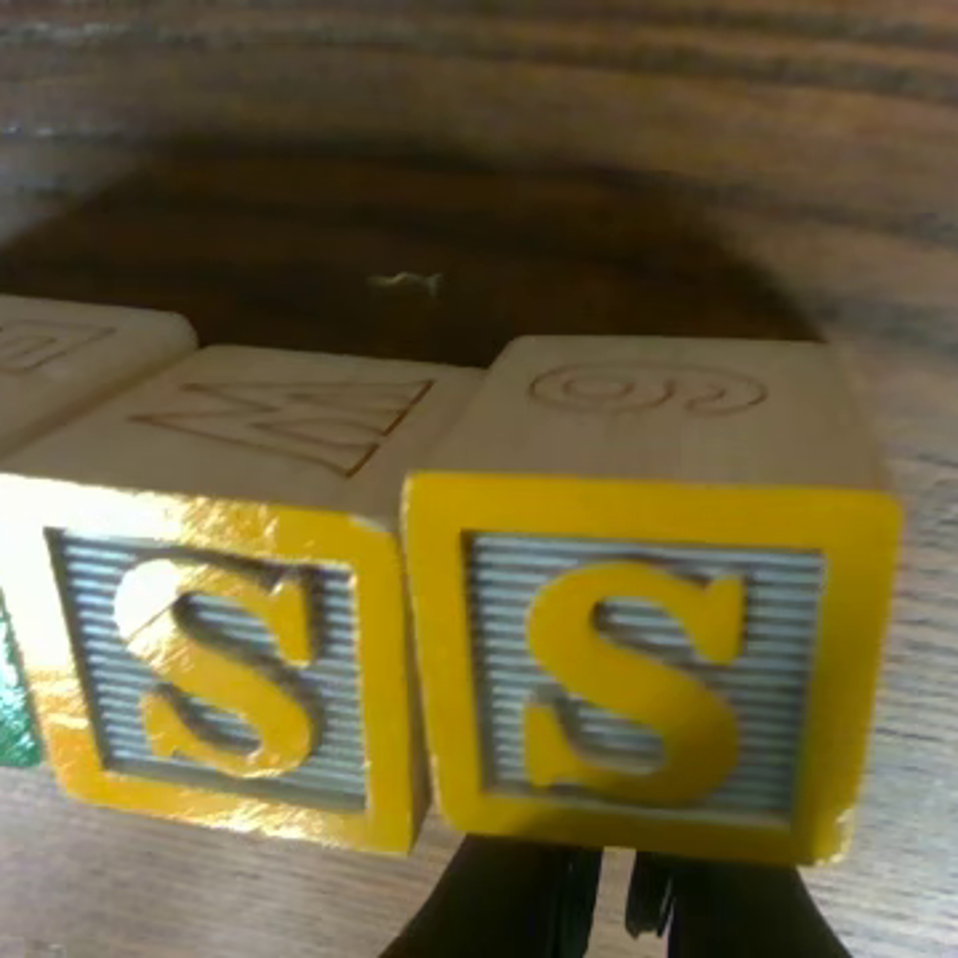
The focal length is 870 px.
Query: Guess how far the yellow-faced cube seen at x=658, y=517 is from the lens.
A) 1.0 cm
B) 1.7 cm
C) 3.0 cm
D) 5.2 cm
Result: D)
Query: Give me the width of the yellow-faced cube seen at x=658, y=517, please.
A) 13.5 cm
B) 3.0 cm
C) 6.3 cm
Result: B)
